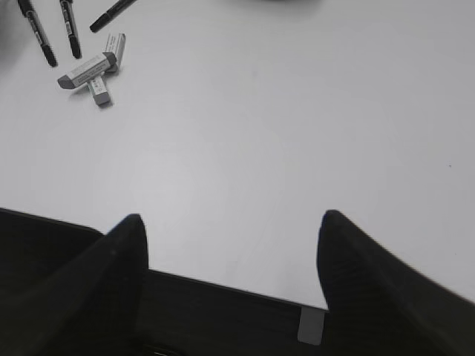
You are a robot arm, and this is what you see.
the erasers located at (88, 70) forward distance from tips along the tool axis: 301 mm
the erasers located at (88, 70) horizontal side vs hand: left
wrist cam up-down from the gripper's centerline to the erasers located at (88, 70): up by 3 mm
